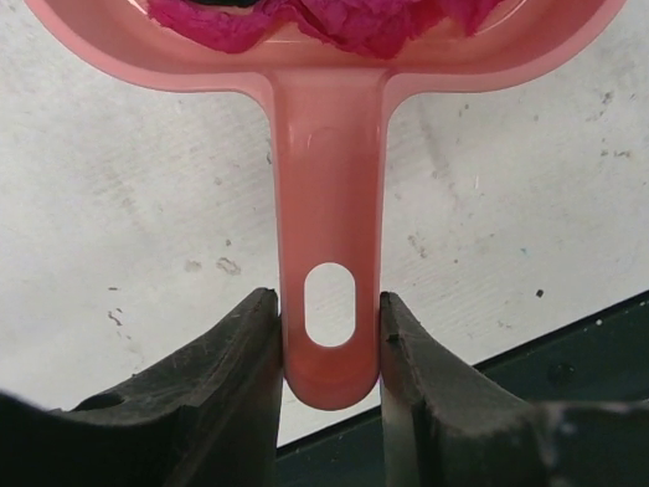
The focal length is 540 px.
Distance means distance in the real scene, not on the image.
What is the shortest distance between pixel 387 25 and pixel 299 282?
0.219 feet

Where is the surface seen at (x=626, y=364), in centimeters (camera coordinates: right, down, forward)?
(16.7, 6.7, 28.9)

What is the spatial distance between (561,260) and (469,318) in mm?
54

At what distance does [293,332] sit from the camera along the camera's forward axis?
131 mm

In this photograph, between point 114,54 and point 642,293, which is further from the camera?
point 642,293

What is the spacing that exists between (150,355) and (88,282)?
0.048 m

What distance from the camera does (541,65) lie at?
11.5 cm

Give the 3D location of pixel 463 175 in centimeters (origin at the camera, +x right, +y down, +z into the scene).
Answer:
(6.5, -3.1, 24.6)

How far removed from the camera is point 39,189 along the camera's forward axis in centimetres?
24.1

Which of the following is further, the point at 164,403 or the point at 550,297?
the point at 550,297

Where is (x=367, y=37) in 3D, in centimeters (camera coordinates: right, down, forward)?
(1.1, -5.1, 13.1)

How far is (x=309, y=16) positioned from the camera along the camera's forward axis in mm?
132

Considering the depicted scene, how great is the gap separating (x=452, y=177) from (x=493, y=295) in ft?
0.221

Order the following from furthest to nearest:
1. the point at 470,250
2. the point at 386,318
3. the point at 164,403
the point at 470,250 → the point at 386,318 → the point at 164,403

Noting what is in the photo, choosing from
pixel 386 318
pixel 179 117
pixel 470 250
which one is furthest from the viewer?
pixel 470 250

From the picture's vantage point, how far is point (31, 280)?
0.257 metres

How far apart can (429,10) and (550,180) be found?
0.476 feet

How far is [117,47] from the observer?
0.122 meters

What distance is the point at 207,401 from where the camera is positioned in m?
0.074

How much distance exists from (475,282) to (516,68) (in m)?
0.167

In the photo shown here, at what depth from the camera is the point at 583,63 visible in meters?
0.230

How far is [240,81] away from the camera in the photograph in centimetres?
11.8

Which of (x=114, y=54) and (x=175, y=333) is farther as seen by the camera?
(x=175, y=333)
